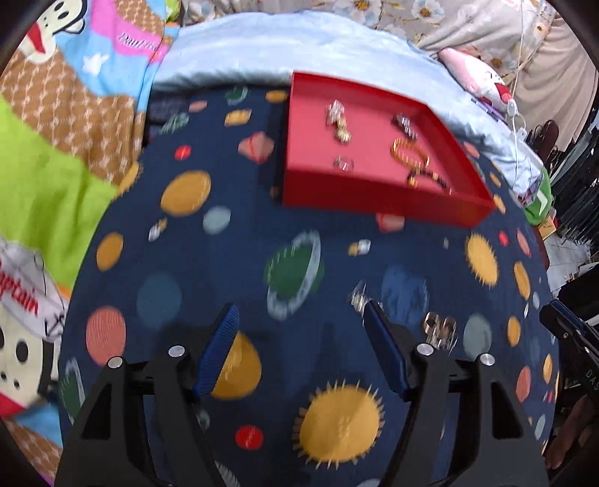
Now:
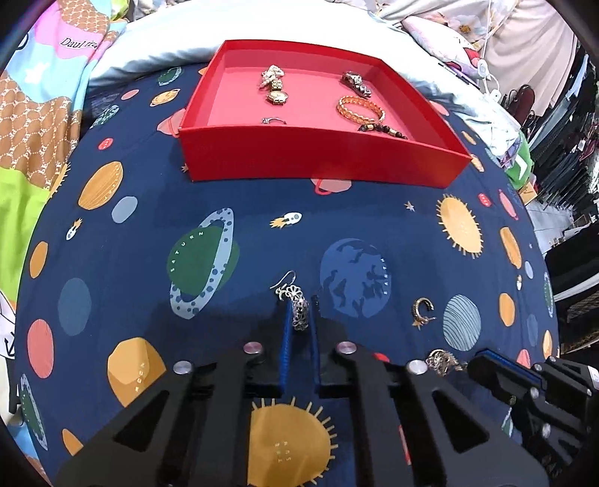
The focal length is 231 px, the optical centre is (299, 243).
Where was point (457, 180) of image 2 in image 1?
[482, 221]
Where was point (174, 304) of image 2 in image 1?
[270, 308]
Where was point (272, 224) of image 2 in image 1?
[349, 247]
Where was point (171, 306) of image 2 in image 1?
[267, 310]
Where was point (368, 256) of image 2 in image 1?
[414, 278]
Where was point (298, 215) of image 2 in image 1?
[369, 242]
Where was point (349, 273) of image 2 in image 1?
[400, 291]
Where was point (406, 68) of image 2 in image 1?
[443, 108]
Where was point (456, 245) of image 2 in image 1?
[477, 277]
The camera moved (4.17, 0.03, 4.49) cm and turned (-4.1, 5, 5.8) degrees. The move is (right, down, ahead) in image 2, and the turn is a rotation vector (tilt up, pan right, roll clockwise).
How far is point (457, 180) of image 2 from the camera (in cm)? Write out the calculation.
Match in image 1: (482, 221)
Lens distortion: too large to triangulate
Depth ≈ 21.8 cm
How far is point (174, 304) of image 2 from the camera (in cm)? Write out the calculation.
Match in image 1: (270, 308)
Lens distortion: too large to triangulate
Depth ≈ 11.6 cm
